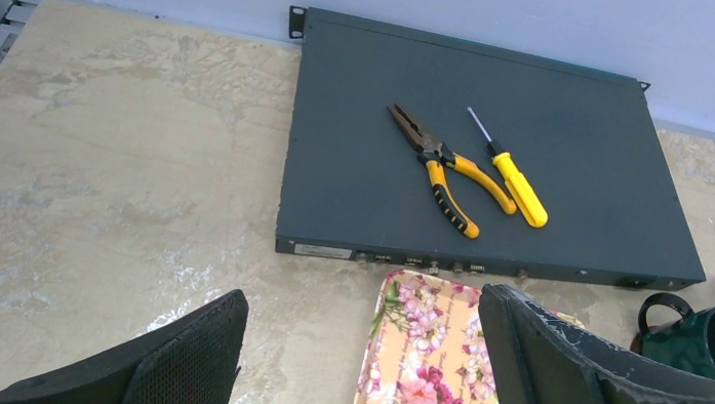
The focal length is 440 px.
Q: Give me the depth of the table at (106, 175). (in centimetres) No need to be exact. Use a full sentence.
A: The distance from the camera to the table at (106, 175) is 42 cm.
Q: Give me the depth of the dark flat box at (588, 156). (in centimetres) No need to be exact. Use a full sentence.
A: The distance from the camera to the dark flat box at (588, 156) is 48 cm.
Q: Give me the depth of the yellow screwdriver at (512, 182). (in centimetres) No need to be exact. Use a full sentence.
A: The distance from the camera to the yellow screwdriver at (512, 182) is 42 cm.
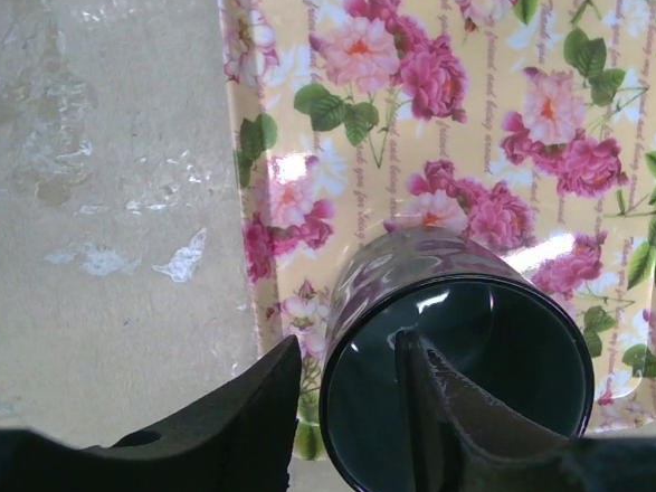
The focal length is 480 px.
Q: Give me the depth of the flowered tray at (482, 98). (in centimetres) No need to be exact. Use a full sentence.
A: The distance from the camera to the flowered tray at (482, 98) is 21 cm.
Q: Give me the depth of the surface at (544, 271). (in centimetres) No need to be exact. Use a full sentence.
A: The distance from the camera to the surface at (544, 271) is 23 cm.
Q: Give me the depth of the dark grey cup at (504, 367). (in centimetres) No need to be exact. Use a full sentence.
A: The distance from the camera to the dark grey cup at (504, 367) is 19 cm.
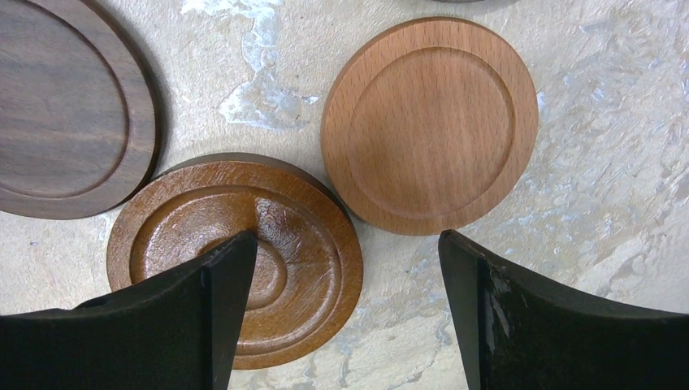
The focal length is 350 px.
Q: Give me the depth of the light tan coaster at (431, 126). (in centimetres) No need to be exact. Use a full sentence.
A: The distance from the camera to the light tan coaster at (431, 126) is 14 cm.
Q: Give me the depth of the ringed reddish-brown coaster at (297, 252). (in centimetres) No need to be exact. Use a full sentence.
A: The distance from the camera to the ringed reddish-brown coaster at (297, 252) is 15 cm.
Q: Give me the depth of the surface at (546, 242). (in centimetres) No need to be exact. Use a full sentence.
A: The distance from the camera to the surface at (546, 242) is 18 cm.
